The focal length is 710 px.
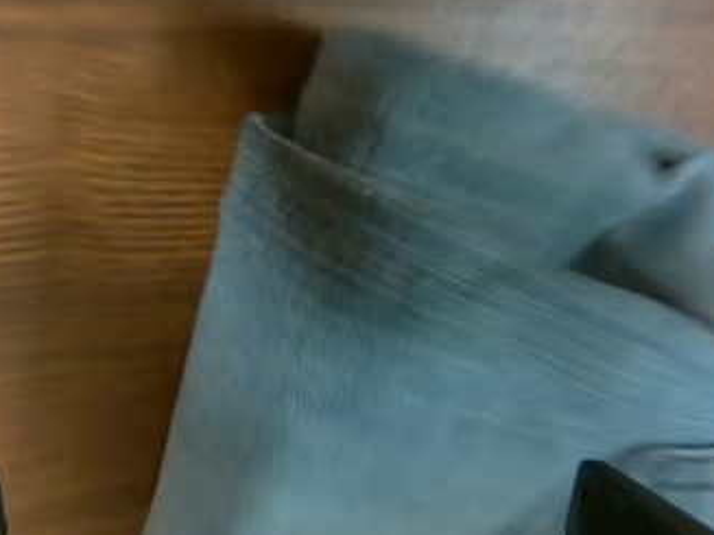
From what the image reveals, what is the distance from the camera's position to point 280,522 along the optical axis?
141mm

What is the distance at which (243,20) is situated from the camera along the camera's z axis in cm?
13.2

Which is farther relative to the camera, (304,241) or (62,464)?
(62,464)

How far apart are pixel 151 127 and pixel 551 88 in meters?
0.097

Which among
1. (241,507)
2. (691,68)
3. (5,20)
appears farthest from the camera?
(691,68)

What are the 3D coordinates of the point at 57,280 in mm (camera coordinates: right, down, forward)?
(-57, 3, 131)

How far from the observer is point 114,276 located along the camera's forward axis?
0.137m

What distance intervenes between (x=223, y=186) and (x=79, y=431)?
0.059 m

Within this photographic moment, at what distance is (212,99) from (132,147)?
0.059 feet

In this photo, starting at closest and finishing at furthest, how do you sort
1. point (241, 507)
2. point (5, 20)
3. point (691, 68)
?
point (5, 20)
point (241, 507)
point (691, 68)

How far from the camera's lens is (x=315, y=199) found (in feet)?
0.401

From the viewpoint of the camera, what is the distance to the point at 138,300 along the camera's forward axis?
14.1 cm

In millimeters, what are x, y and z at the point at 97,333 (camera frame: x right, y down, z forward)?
(-52, 13, 139)

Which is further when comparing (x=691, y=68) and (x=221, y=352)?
(x=691, y=68)

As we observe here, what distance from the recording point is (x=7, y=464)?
0.139 metres

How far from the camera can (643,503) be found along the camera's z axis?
0.270ft

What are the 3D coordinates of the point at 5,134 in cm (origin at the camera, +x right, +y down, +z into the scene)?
(-6.1, -2.3, 11.8)

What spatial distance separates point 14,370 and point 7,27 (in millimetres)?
64

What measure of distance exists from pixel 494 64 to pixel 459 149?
0.032 meters

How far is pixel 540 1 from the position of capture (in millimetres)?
164

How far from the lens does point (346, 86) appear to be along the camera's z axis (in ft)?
0.430
